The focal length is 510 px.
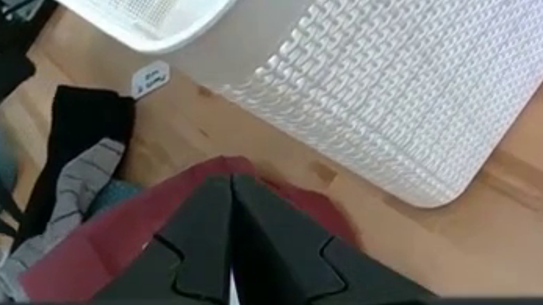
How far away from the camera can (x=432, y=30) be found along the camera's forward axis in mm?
188

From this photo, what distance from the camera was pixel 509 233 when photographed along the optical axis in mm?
276

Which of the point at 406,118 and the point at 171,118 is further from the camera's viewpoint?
the point at 171,118

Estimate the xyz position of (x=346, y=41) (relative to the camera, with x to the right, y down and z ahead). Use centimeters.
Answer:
(2.2, -3.4, 15.7)

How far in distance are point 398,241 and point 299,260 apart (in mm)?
245

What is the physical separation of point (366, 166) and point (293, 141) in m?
0.152

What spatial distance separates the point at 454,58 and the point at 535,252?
0.115 meters

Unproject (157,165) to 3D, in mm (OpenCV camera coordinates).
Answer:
(-100, 11, 438)

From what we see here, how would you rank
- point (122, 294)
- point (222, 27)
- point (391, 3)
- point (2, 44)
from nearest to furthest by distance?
point (122, 294)
point (222, 27)
point (391, 3)
point (2, 44)

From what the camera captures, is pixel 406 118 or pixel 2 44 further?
pixel 2 44

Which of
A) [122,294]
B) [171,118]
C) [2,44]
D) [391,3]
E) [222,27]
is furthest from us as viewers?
[2,44]

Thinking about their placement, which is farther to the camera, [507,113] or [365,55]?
[507,113]

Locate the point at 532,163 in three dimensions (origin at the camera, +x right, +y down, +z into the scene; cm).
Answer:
(13.0, 0.5, 28.2)

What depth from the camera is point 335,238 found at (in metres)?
0.079

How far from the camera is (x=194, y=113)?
0.437 m

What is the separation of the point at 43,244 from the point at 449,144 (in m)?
0.322

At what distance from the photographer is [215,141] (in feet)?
1.349

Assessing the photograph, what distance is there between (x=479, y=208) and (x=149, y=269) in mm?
255

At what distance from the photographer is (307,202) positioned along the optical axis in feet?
1.055

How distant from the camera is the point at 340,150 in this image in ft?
0.656

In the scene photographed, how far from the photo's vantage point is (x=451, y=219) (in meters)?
0.293

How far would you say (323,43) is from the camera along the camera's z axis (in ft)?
0.491

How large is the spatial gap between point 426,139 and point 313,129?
6.9 cm
